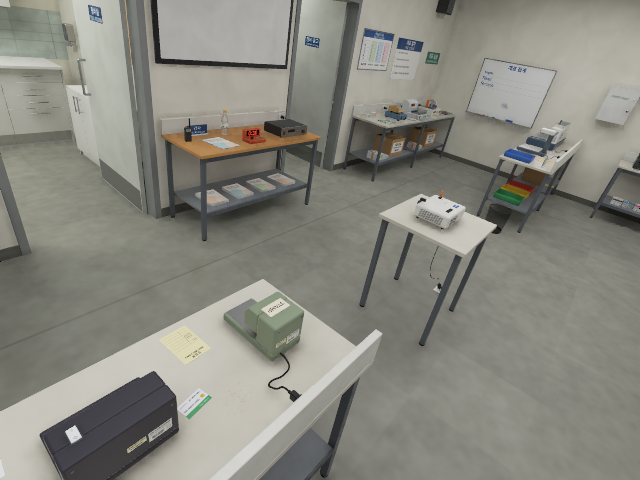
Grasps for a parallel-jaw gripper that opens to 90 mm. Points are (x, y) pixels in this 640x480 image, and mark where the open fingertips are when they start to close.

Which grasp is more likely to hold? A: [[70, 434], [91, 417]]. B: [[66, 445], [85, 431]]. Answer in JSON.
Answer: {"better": "B", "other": "finger_hits_object"}

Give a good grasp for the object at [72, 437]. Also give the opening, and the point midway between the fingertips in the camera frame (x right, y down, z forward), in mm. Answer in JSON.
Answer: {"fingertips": [[62, 441], [84, 430]], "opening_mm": 39, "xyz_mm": [-529, 421, 767]}

